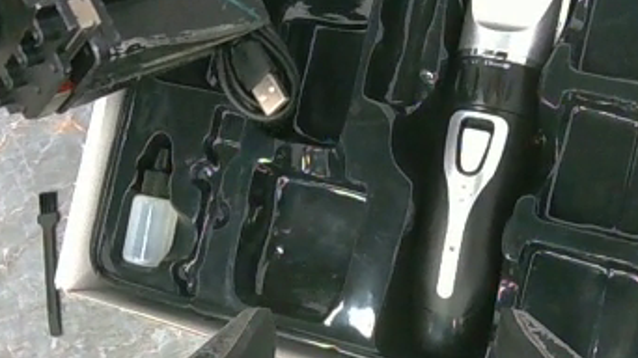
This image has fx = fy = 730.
(1) If this photo were printed on thin paper and viewed from the printed side, on which side would the bottle at pixel x=150, y=219 be: left or right?
Solution: left
(2) With the camera turning leftward, would whatever is at the centre of the current view leave the shot earlier or later than the bottle at pixel x=150, y=219?
Solution: earlier
